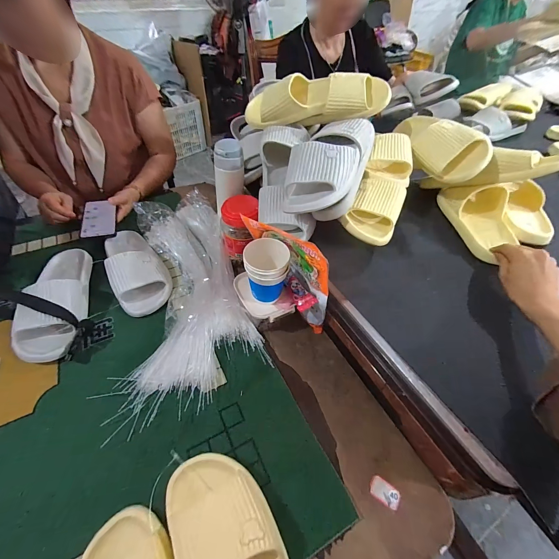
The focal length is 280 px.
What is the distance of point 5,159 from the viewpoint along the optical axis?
32.27 inches

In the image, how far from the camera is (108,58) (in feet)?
2.400

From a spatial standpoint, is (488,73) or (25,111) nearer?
(25,111)

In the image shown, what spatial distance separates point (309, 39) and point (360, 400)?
112.8 centimetres

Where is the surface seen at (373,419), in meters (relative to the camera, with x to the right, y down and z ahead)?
(0.143, 0.215, 0.426)

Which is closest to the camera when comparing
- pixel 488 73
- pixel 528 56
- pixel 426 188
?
pixel 426 188

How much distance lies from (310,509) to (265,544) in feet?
0.267

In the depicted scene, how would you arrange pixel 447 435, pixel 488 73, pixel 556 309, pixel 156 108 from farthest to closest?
pixel 488 73 > pixel 156 108 > pixel 556 309 > pixel 447 435

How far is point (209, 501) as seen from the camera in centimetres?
32.3

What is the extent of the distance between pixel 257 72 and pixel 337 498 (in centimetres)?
161.6

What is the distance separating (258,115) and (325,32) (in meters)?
0.639

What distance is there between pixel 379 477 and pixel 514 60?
8.216 ft

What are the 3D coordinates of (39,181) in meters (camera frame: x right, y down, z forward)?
(-0.741, -0.301, 0.856)

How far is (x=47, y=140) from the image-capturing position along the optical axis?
2.601ft

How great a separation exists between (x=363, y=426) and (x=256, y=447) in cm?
16.2

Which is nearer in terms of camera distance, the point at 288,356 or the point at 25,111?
the point at 288,356

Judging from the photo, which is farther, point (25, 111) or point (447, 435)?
point (25, 111)

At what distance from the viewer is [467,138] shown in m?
0.525

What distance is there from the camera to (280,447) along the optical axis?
39.2 cm

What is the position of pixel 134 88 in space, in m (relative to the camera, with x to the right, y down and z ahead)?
(-0.405, -0.534, 0.776)

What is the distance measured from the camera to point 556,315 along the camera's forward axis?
0.363 m

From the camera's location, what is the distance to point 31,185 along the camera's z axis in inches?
33.77

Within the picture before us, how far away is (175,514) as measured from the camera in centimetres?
32.1
